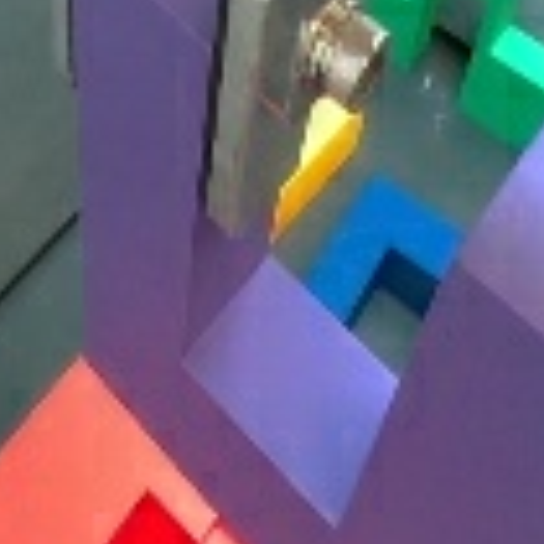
point 308,328 depth estimate: 19.8 cm
point 437,468 depth (from camera): 14.4 cm
camera distance difference point 38,494 vs point 256,137: 23.3 cm
deeper of point 75,54 and point 75,215: Point 75,215
estimated depth of point 116,75: 15.2 cm
estimated 3D distance, point 308,328 to point 75,54: 7.5 cm
Euclidean distance point 75,215 to point 116,75: 38.5 cm
